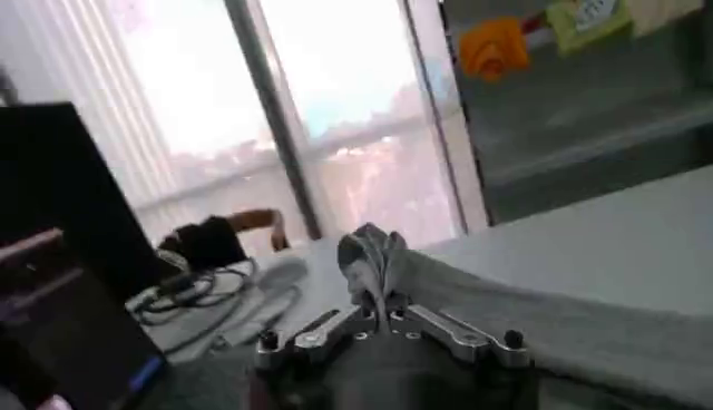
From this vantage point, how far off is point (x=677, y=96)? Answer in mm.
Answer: Somewhere near 1314 millimetres.
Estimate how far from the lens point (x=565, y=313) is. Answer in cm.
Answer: Point (x=565, y=313) sits about 35.9 centimetres away.
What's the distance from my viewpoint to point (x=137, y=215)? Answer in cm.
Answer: That's 194.4 centimetres.
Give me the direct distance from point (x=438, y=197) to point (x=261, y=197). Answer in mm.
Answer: 887 millimetres
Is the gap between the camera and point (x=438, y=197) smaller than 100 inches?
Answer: Yes
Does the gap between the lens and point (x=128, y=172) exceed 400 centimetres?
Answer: No
